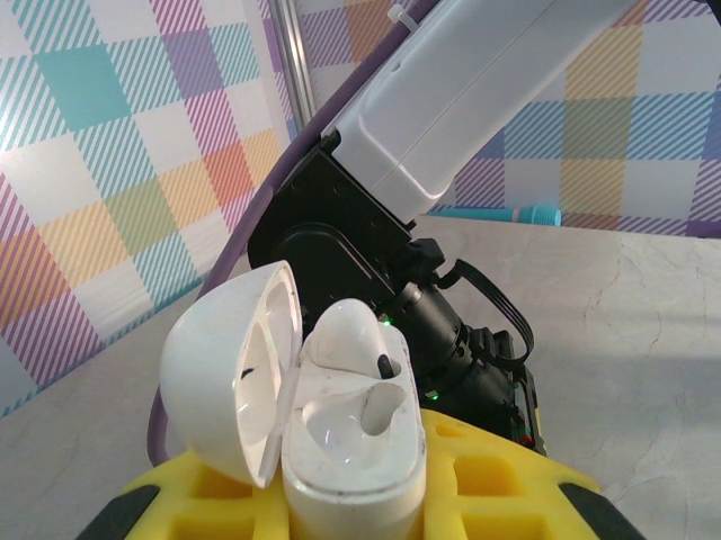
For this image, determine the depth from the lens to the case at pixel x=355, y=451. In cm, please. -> approximately 6.0 centimetres
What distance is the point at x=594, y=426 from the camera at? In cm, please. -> approximately 35.2 centimetres
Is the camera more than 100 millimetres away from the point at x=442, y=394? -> yes
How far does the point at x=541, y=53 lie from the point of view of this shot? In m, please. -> approximately 0.172 metres
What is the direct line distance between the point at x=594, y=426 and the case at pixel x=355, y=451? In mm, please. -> approximately 363 millimetres
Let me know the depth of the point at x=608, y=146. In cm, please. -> approximately 64.0 centimetres
